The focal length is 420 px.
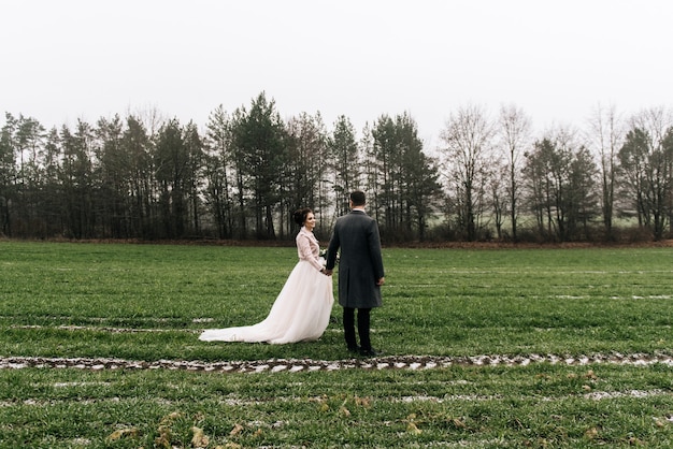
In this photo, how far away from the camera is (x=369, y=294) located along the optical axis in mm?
6656

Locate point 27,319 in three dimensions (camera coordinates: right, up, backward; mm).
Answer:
(-6683, -2057, -9156)

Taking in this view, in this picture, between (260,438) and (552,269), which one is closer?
(260,438)

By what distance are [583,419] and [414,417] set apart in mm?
1678

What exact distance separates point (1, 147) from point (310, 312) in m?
62.2

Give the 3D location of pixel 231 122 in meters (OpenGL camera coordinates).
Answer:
(-12.02, 11.65, -48.56)

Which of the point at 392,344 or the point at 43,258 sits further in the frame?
the point at 43,258

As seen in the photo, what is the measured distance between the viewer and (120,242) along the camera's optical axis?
43.8 m

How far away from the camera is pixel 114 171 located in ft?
157

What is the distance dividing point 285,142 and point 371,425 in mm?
45399

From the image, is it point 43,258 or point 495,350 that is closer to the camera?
point 495,350

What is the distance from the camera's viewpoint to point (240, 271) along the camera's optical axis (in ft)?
64.1

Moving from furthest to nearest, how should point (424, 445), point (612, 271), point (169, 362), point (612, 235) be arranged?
point (612, 235) → point (612, 271) → point (169, 362) → point (424, 445)

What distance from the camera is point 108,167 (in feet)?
159

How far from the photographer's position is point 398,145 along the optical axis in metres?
50.8

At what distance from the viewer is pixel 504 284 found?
15539 mm

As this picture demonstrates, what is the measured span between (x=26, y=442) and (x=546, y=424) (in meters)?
4.78

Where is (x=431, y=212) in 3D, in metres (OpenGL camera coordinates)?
(11.18, 1.45, -49.78)

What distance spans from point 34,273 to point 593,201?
53.3 metres

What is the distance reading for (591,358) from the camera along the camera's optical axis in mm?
6660

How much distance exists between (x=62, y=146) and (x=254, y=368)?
59706 mm

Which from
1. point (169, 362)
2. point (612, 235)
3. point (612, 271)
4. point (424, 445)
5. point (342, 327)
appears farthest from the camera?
point (612, 235)

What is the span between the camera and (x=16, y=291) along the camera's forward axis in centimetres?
1230
